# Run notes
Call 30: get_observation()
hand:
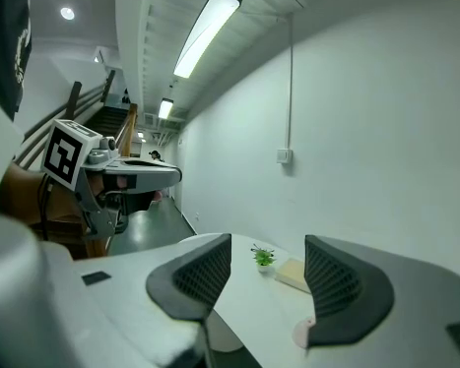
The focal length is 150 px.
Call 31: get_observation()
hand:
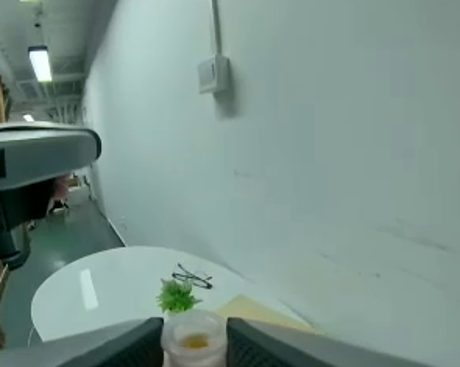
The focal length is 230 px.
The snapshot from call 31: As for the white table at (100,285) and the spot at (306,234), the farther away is the white table at (100,285).
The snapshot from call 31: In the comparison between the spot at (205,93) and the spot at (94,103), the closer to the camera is the spot at (205,93).
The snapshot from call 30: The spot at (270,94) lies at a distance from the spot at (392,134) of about 82.5 centimeters.
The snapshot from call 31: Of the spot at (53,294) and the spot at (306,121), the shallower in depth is the spot at (306,121).
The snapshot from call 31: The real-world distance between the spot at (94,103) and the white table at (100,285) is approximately 239.0 centimeters.
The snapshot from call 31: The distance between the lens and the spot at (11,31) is 153.4 centimeters.
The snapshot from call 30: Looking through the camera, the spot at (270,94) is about 91.7 centimeters away.
